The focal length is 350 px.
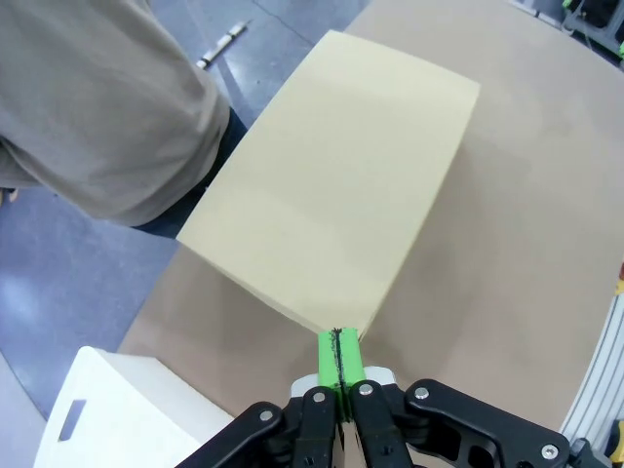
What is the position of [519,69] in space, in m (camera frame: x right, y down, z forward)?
(0.372, -0.305, 0.508)

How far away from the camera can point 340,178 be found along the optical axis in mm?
356

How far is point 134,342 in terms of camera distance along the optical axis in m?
0.458

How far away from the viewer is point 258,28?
1760mm

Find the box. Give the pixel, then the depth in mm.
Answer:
[340, 195], 351 mm

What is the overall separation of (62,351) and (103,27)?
1758 mm

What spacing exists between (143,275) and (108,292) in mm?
225

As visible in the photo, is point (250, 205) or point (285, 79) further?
point (285, 79)

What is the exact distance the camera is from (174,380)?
41.1 cm

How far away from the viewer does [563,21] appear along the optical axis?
4.950 ft

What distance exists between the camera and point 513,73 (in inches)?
19.95

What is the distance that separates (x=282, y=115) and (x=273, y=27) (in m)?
1.733

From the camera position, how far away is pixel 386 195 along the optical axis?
13.57 inches

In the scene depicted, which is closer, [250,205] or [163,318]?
[250,205]

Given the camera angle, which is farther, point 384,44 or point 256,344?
point 384,44

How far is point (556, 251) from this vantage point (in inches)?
16.55

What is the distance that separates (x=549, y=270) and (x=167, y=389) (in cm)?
52.0

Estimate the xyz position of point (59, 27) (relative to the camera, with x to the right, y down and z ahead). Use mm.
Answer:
(-272, -229, 261)
